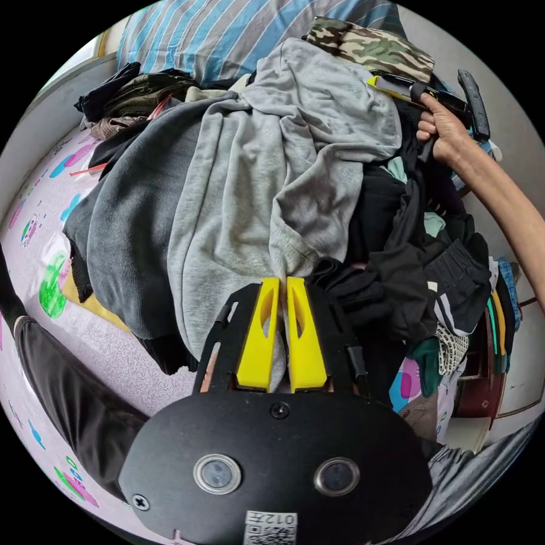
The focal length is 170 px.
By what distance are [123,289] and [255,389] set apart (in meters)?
0.159

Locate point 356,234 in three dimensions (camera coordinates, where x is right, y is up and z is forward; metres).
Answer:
(0.126, 0.058, 0.233)

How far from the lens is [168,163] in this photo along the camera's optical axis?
0.151 m

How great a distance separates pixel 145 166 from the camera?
13.9 centimetres

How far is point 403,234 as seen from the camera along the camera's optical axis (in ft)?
0.607

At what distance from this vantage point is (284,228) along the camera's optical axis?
0.145 meters

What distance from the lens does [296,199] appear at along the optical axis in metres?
0.161

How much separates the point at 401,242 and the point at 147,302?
307 mm

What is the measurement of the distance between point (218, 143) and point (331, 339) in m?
0.220

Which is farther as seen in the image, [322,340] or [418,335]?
[418,335]

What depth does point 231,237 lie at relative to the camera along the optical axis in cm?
14.7

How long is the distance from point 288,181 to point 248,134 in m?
0.079

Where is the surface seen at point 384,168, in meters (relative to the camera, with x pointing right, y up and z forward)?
(0.194, 0.185, 0.226)

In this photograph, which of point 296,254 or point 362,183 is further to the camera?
point 362,183

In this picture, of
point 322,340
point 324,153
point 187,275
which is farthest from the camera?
point 324,153

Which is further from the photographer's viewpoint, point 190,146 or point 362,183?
point 362,183

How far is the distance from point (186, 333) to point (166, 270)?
0.069 metres

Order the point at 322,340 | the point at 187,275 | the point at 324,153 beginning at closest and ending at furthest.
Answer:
the point at 322,340
the point at 187,275
the point at 324,153

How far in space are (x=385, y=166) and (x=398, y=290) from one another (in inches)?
8.89

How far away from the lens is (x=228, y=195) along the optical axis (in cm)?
14.8

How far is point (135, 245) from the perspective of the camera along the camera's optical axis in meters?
0.134

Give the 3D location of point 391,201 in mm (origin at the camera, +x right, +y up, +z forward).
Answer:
(175, 108, 202)

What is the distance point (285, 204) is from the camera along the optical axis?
15.8 centimetres
